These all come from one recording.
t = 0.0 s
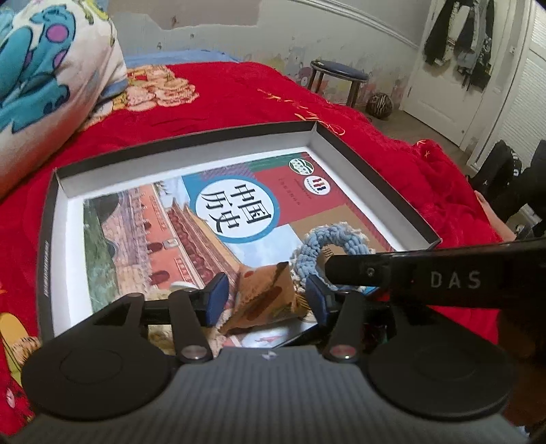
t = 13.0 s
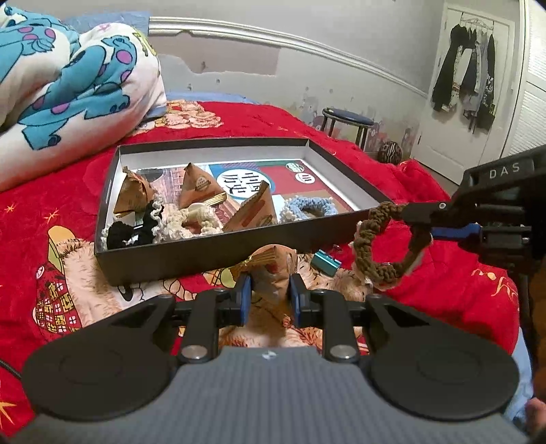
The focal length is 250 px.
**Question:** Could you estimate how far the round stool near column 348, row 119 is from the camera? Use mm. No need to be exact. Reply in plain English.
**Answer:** I'd say 1240 millimetres.

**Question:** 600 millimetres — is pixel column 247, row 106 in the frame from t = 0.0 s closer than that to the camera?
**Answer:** Yep.

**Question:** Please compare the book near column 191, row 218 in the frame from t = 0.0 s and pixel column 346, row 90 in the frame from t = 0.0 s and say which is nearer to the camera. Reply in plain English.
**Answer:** Looks like the book near column 191, row 218 in the frame from t = 0.0 s.

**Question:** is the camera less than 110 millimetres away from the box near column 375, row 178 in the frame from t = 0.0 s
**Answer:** Nope.

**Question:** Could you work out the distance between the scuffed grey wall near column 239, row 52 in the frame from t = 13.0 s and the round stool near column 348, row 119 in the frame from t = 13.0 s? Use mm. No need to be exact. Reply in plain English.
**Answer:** Straight line: 683 millimetres.

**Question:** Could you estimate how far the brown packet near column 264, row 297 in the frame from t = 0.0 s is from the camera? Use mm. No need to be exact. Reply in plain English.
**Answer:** I'd say 144 millimetres.

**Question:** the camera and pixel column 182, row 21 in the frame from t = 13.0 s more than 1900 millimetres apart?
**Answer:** Nope.

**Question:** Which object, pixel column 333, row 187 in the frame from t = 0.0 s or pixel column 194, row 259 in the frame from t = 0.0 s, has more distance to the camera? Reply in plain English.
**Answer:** Pixel column 333, row 187 in the frame from t = 0.0 s is further away.

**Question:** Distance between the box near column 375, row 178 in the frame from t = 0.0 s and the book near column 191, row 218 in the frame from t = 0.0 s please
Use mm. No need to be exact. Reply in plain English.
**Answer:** Looks like 197 millimetres.

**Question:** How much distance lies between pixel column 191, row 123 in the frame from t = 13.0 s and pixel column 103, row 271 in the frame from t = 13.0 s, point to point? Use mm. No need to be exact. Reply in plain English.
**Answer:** Looks like 452 millimetres.

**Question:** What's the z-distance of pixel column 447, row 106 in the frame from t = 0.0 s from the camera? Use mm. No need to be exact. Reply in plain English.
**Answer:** The depth is 2036 millimetres.

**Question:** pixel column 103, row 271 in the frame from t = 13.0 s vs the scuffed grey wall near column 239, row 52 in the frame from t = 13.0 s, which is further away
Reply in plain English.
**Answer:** The scuffed grey wall near column 239, row 52 in the frame from t = 13.0 s is deeper.

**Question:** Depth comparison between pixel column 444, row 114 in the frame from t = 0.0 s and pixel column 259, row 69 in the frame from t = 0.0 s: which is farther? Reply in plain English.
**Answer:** Pixel column 444, row 114 in the frame from t = 0.0 s lies farther out.

